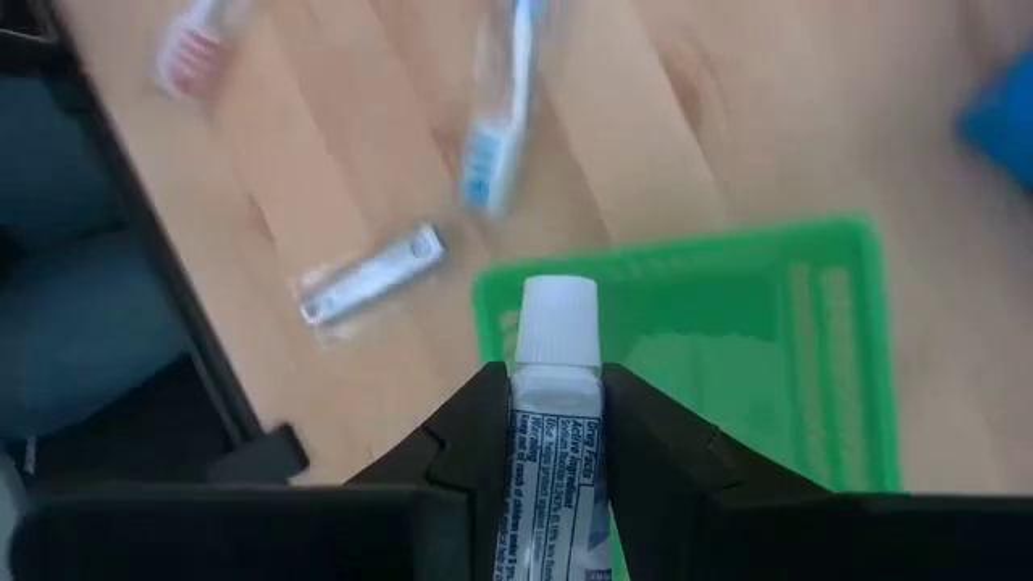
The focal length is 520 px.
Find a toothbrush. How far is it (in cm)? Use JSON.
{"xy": [199, 41], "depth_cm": 23.7}
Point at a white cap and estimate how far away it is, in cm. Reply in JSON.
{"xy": [557, 339], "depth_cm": 9.3}
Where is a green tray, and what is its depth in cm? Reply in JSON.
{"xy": [744, 312], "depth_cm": 19.4}
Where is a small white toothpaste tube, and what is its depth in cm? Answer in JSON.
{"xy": [554, 530], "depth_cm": 8.4}
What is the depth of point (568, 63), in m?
0.20
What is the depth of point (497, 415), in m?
0.08
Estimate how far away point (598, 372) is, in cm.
9.2
